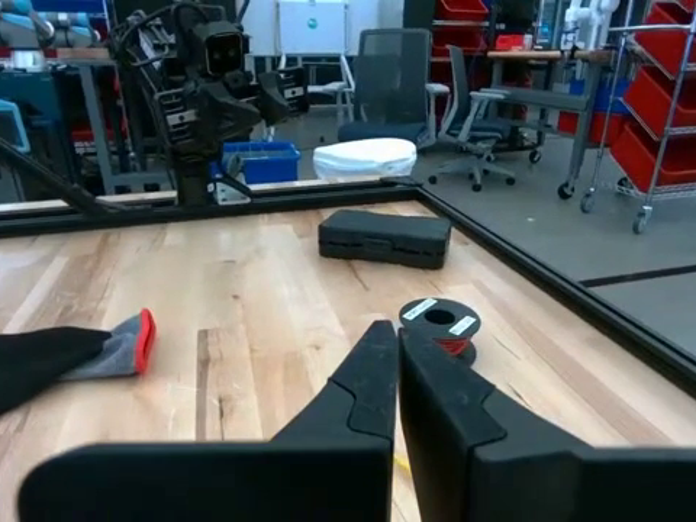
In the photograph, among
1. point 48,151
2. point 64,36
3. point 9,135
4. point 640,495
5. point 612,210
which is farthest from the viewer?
point 612,210

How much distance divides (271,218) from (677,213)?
333.9 cm

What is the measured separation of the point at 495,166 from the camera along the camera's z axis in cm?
371.3

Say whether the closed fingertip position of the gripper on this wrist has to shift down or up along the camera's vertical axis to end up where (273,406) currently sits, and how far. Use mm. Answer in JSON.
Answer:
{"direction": "down", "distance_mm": 89}

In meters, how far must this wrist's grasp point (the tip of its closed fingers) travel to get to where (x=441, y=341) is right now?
0.266

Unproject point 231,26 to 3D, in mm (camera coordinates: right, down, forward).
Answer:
(-131, -262, 524)

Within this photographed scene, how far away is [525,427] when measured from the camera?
0.062 meters

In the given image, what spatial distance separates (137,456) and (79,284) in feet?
1.883

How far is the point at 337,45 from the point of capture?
456.9cm

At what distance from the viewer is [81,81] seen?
217.1 centimetres

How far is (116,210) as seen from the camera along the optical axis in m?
0.694

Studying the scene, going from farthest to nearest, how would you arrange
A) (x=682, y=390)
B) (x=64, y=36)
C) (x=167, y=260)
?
(x=64, y=36), (x=167, y=260), (x=682, y=390)

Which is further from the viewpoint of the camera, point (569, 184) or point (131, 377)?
point (569, 184)

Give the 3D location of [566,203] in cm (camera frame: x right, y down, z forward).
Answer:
(154.9, -40.6, 329.4)

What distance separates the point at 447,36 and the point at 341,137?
2.112 meters

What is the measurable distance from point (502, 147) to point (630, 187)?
1391mm

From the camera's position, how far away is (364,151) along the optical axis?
1914 mm

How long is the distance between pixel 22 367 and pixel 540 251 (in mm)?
2537

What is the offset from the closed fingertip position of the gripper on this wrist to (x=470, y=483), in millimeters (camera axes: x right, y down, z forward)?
(4, 10, -49)

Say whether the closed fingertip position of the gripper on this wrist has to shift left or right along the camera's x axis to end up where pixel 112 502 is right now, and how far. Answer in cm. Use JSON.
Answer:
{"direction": "left", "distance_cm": 3.0}

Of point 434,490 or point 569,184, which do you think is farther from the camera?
point 569,184

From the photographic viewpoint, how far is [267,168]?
2.100 m

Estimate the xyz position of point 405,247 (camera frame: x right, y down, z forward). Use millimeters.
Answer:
(68, -16, 557)

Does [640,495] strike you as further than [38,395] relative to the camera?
No

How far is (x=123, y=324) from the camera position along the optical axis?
1.365 ft

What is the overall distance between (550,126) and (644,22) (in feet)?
3.579

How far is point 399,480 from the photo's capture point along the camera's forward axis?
0.932 feet
